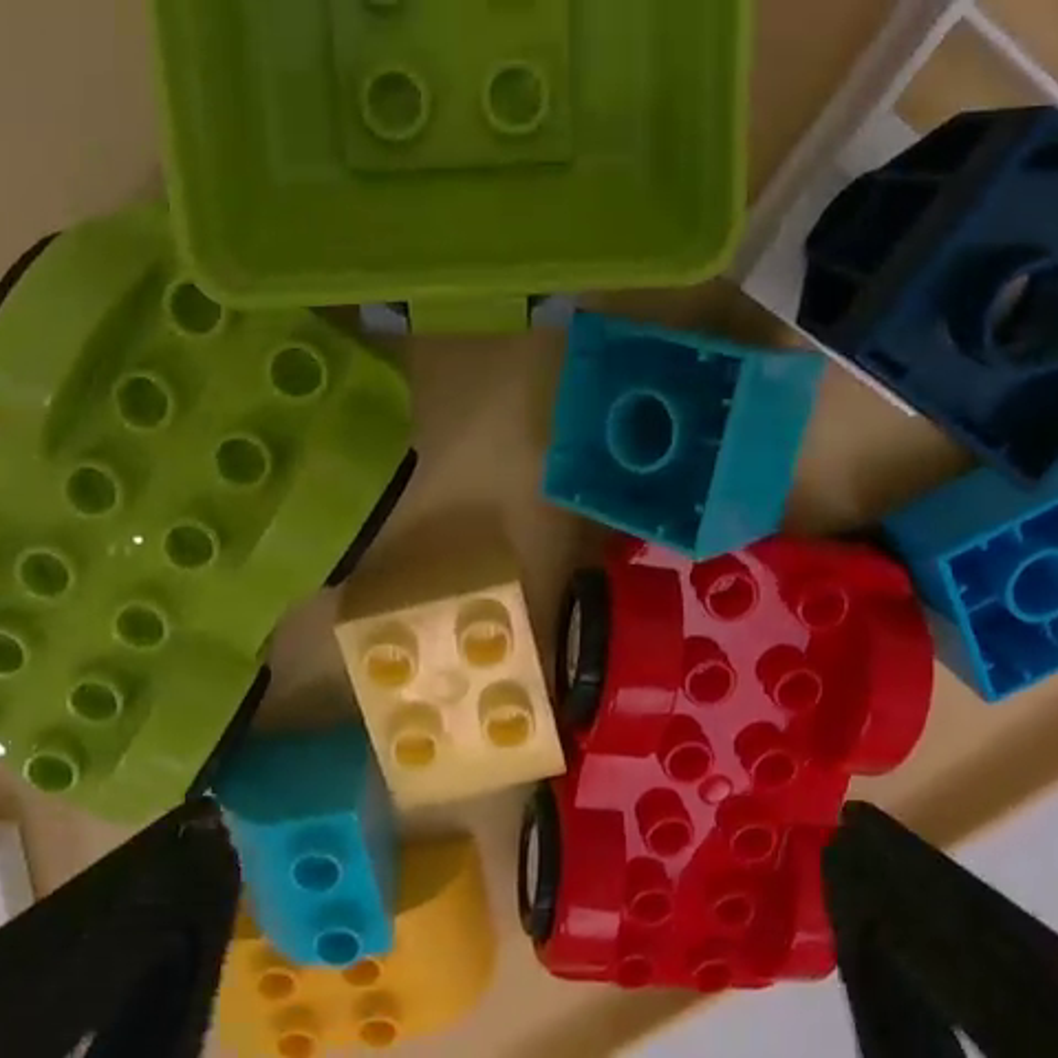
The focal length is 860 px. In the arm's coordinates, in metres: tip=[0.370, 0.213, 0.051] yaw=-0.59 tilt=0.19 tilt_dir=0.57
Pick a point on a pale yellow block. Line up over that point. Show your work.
Pale yellow block: pixel (455, 737)
Spot straight below the gripper: (501, 654)
Gap right in the picture ≈ -0.008 m
Gap up in the picture ≈ -0.016 m
Picture right, in the arm's axes = (cos(yaw), sin(yaw)) = (cos(-0.59), sin(-0.59)) = (0.831, -0.556)
Picture up, in the arm's axes = (-sin(yaw), cos(yaw)) = (0.556, 0.831)
Move = gap right × picture right + gap up × picture up = -0.008 × (0.831, -0.556) + (-0.016) × (0.556, 0.831) = (-0.016, -0.009) m
Goal = tip + move = (0.370, 0.213) + (-0.016, -0.009) = (0.354, 0.204) m
Length of the move = √((-0.016)² + (-0.009)²) = 0.018 m
Lined up before moving (within 0.02 m)? 0.018 < 0.02, so yes
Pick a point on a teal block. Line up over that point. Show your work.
Teal block: pixel (311, 858)
Spot straight below the gripper: (501, 654)
Gap right in the picture ≈ -0.033 m
Gap up in the picture ≈ -0.034 m
Picture right, in the arm's axes = (cos(yaw), sin(yaw)) = (cos(-0.59), sin(-0.59)) = (0.831, -0.556)
Picture up, in the arm's axes = (-sin(yaw), cos(yaw)) = (0.556, 0.831)
Move = gap right × picture right + gap up × picture up = -0.033 × (0.831, -0.556) + (-0.034) × (0.556, 0.831) = (-0.046, -0.010) m
Goal = tip + move = (0.370, 0.213) + (-0.046, -0.010) = (0.324, 0.203) m
Length of the move = √((-0.046)² + (-0.010)²) = 0.047 m
Lined up before moving (within 0.02 m)? 0.047 ≥ 0.02, so no
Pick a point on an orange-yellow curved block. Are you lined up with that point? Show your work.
Orange-yellow curved block: pixel (424, 937)
Spot straight below the gripper: (501, 654)
Gap right in the picture ≈ -0.016 m
Gap up in the picture ≈ -0.065 m
Picture right, in the arm's axes = (cos(yaw), sin(yaw)) = (cos(-0.59), sin(-0.59)) = (0.831, -0.556)
Picture up, in the arm's axes = (-sin(yaw), cos(yaw)) = (0.556, 0.831)
Move = gap right × picture right + gap up × picture up = -0.016 × (0.831, -0.556) + (-0.065) × (0.556, 0.831) = (-0.049, -0.045) m
Goal = tip + move = (0.370, 0.213) + (-0.049, -0.045) = (0.321, 0.168) m
Length of the move = √((-0.049)² + (-0.045)²) = 0.067 m
Lined up (within 0.02 m)? 0.067 ≥ 0.02, so no
